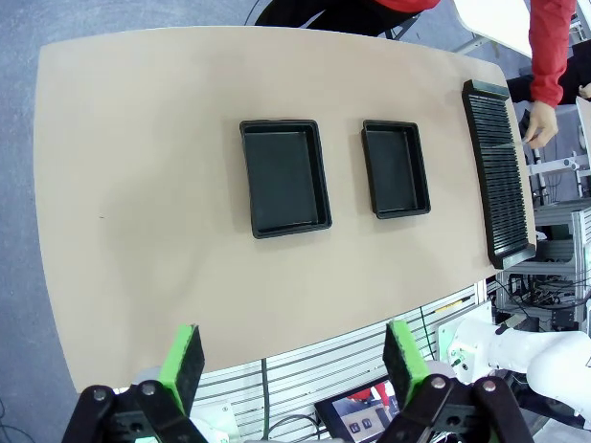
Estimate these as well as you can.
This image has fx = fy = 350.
Operator: Is the spot at (34, 249) more remote from the camera than the larger-looking tray located at (283, 179)?
Robot: yes
Operator: What's the z-distance of the spot at (266, 415) from the camera?
Robot: From the viewpoint of this photo, the spot at (266, 415) is 25.3 in away.
Operator: Which of the spot at (494, 287) and the spot at (328, 165) is the camera farther from?
Robot: Between the spot at (494, 287) and the spot at (328, 165), the one lying at greater depth is the spot at (494, 287).
Operator: Which is closest to the camera between the spot at (151, 23) and the spot at (91, 168)?
Robot: Of the spot at (151, 23) and the spot at (91, 168), the shallower in depth is the spot at (91, 168).
Operator: Compute the depth of the spot at (345, 385) in camera coordinates.
Robot: Seen from the camera, the spot at (345, 385) lies at a depth of 30.4 in.
